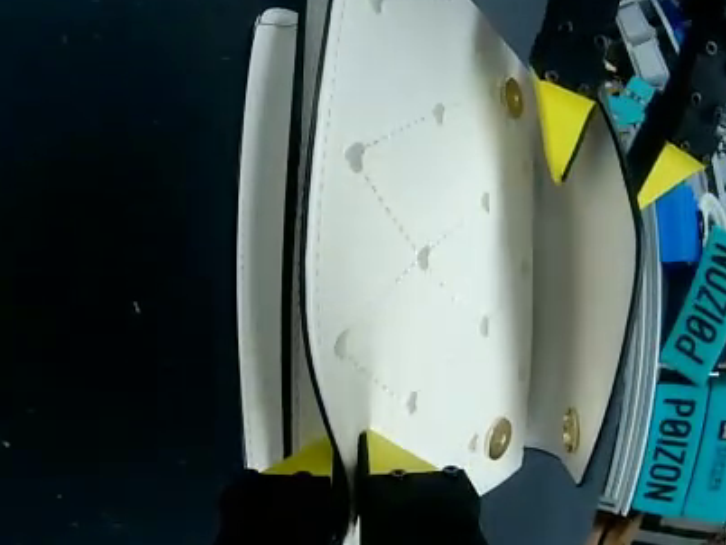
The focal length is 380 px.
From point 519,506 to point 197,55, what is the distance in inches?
12.94

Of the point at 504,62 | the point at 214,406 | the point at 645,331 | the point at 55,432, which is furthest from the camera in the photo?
the point at 645,331

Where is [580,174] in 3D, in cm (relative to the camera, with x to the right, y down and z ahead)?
(8.4, -3.9, 12.7)

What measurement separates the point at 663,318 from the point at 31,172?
105.3 centimetres

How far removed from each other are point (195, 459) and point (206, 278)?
5.9 cm

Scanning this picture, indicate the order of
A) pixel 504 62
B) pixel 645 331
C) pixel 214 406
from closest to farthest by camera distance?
pixel 214 406 < pixel 504 62 < pixel 645 331

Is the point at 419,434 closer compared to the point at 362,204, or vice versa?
the point at 362,204

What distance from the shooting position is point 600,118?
0.104m

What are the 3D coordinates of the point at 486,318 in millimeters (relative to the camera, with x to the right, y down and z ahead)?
(49, 18, 145)

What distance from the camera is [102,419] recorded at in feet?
0.287

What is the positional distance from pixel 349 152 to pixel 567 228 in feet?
0.330

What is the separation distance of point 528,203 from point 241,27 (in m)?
0.144

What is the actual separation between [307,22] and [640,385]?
0.961m

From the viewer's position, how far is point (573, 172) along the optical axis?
0.431 ft

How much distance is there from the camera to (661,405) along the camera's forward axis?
2.219 feet

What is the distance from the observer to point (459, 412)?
137 millimetres

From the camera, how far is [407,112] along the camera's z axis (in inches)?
4.34

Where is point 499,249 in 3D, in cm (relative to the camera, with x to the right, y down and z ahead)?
(5.6, -1.0, 15.0)

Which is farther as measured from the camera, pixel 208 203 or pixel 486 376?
pixel 486 376

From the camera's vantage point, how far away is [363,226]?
0.103 metres

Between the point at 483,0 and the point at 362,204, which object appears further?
the point at 483,0

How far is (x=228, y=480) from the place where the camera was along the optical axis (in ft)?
0.360

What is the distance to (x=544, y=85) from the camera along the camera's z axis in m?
0.106
